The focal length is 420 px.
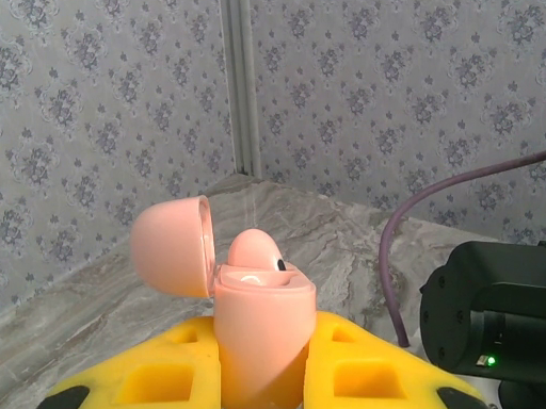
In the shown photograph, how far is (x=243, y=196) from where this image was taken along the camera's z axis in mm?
789

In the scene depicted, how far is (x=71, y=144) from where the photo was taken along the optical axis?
1.910 ft

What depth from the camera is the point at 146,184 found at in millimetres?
716

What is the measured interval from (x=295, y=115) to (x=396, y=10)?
265 mm

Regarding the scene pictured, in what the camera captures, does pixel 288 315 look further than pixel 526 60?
No

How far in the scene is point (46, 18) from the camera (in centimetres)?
51.1

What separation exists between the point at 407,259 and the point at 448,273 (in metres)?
0.381

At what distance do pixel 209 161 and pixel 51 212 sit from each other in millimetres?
336

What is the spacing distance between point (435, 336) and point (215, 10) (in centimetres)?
70.4

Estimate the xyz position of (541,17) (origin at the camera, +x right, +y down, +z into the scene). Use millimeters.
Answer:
(350, -245, 547)

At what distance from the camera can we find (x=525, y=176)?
641 mm

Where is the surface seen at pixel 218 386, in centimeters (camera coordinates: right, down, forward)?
(-0.9, 2.8, 6.6)

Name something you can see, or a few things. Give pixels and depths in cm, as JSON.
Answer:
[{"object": "pink charging case", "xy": [260, 341], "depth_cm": 7.6}, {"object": "seated pink earbud", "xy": [255, 250], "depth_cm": 10.3}]

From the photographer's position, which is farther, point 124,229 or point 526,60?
point 124,229

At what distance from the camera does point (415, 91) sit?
675 mm

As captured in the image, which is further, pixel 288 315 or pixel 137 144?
pixel 137 144

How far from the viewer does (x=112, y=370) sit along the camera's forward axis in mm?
67

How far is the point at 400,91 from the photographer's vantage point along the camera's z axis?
27.10 inches
